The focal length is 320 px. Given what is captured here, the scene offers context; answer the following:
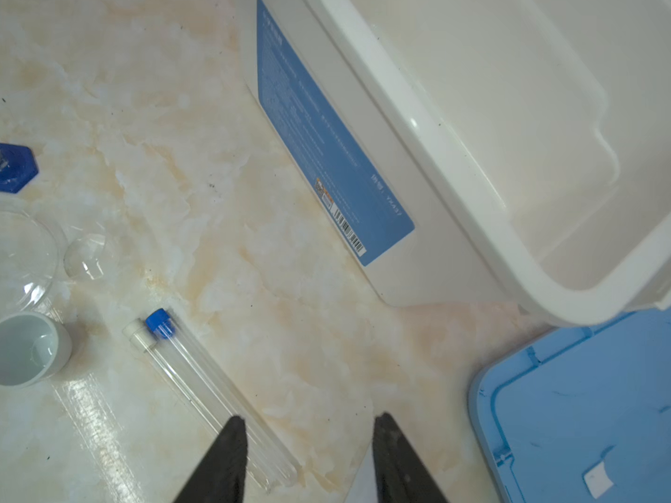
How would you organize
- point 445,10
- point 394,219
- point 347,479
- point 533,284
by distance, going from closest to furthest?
1. point 533,284
2. point 394,219
3. point 347,479
4. point 445,10

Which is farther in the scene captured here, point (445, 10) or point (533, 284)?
point (445, 10)

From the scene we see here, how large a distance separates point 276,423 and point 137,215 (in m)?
0.199

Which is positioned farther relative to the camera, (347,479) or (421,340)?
(421,340)

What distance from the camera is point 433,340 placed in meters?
0.302

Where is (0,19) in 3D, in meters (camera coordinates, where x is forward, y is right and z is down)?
(0.266, -0.311, -0.202)

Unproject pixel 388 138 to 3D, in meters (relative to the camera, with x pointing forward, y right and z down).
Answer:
(0.167, 0.027, -0.055)

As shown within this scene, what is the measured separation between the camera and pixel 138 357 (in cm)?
22.9

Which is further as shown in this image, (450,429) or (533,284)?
(450,429)

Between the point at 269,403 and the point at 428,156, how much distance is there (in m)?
0.208

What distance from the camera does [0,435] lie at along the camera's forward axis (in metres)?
0.192

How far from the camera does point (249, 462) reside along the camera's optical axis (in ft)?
0.761

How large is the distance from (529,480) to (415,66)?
0.401m

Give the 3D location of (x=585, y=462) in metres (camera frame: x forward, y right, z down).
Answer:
(0.306, 0.225, 0.179)

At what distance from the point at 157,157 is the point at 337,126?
17.8cm

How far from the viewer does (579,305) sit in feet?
0.436

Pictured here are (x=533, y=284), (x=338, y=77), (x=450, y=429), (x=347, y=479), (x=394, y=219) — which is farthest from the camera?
(x=450, y=429)

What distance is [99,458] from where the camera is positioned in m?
0.205

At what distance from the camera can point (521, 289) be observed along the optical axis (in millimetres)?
130

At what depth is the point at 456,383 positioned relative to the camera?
29.8 centimetres

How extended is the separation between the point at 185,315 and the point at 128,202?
106 mm

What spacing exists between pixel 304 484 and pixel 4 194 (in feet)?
1.050

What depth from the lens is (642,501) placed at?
311 millimetres
